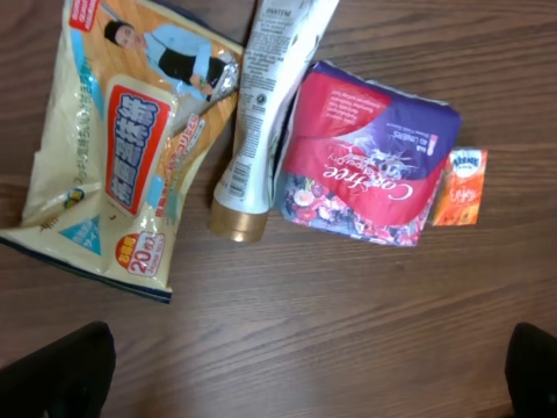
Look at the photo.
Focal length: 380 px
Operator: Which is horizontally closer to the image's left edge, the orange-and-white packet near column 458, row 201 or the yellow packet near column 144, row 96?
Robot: the yellow packet
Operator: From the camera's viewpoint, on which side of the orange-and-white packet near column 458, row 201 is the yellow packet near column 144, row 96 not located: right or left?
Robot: right
